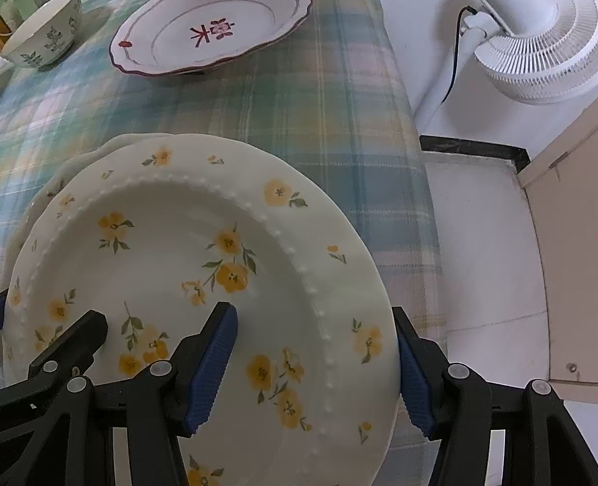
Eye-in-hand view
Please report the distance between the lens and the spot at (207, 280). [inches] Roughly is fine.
About 5 in from the camera.

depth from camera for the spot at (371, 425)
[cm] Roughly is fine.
The spot at (371, 425) sits about 8 cm away.

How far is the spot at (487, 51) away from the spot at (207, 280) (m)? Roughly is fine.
Roughly 0.54 m in a straight line.

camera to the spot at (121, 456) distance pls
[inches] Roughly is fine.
I'd estimate 4 in.

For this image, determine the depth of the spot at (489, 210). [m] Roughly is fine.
I'd say 0.93 m.

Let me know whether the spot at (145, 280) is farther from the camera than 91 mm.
Yes

